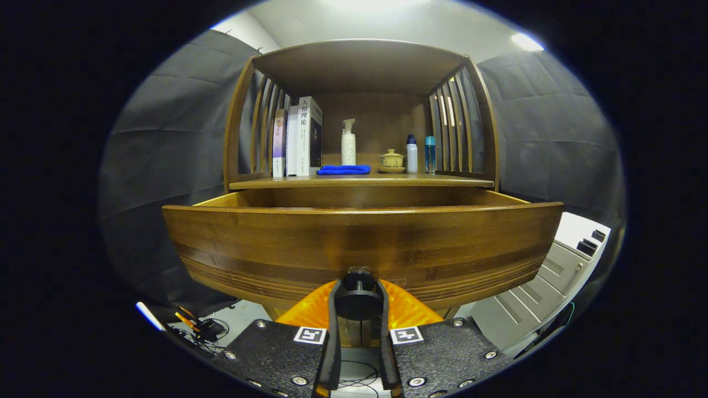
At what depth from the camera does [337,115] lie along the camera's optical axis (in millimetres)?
575

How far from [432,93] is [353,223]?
65.6 centimetres

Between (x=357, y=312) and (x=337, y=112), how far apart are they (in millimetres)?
668

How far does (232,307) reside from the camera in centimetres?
78.5

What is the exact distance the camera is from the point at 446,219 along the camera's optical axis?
139 mm

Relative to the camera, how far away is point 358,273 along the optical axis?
0.462 feet

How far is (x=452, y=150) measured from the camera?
1.481 ft

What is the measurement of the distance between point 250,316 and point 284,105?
4.134ft

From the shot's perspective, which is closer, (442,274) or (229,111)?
(442,274)

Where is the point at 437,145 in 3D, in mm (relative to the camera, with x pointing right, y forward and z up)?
(263, 533, 232)

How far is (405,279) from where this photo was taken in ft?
0.501

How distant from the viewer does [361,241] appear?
0.473 ft

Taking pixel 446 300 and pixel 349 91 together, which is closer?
pixel 446 300

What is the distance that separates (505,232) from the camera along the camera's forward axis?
14.0 cm

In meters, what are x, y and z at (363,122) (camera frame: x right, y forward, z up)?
(0.015, 0.584, 0.341)

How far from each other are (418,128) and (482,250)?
0.589 meters

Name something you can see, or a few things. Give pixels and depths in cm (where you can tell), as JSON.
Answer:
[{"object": "wooden cabinet", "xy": [362, 66]}, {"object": "small lidded cup", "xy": [392, 159], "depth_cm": 50.1}, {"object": "white pump bottle", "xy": [348, 145], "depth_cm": 50.6}, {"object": "round dark knob", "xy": [358, 298], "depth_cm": 11.2}, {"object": "folded blue cloth", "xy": [344, 169], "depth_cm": 48.2}, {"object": "drawer", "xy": [362, 242], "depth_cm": 14.4}]

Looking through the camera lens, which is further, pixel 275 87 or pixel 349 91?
pixel 349 91
